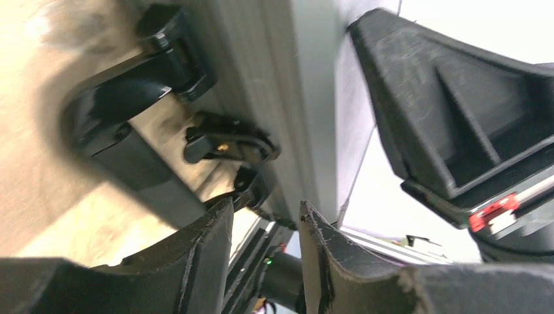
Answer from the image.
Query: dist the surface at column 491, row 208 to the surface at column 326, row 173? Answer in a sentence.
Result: Going straight from the surface at column 491, row 208 to the surface at column 326, row 173 covers 8.6 cm.
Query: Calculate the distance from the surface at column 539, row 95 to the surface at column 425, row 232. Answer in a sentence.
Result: From the surface at column 539, row 95 to the surface at column 425, row 232 it is 60.2 cm.
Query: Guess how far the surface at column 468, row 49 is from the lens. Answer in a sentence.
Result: Seen from the camera, the surface at column 468, row 49 lies at a depth of 11.1 cm.
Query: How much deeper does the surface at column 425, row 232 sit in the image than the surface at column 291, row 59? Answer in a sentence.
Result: How much farther the surface at column 425, row 232 is than the surface at column 291, row 59 from the camera: 53.8 cm.
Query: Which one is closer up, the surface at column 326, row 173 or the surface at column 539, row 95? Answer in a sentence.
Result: Between the surface at column 326, row 173 and the surface at column 539, row 95, the lens is nearest to the surface at column 539, row 95.
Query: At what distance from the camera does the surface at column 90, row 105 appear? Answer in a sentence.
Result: In camera coordinates, the surface at column 90, row 105 has a depth of 10.6 cm.
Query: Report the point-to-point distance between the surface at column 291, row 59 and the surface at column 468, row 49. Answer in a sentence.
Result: Measured in 3D, the distance from the surface at column 291, row 59 to the surface at column 468, row 49 is 7.2 cm.
